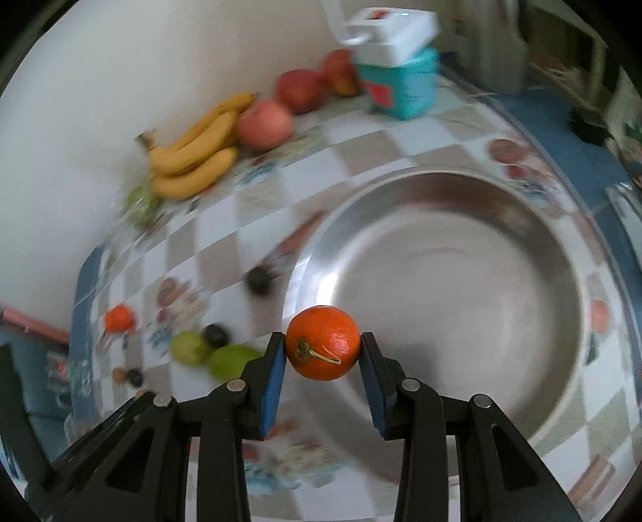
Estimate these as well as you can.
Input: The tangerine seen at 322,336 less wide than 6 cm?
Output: Yes.
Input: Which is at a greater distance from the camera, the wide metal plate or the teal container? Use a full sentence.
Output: Of the wide metal plate and the teal container, the one farther from the camera is the teal container.
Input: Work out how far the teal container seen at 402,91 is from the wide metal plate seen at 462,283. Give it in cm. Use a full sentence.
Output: The distance of the teal container seen at 402,91 from the wide metal plate seen at 462,283 is about 20.9 cm.
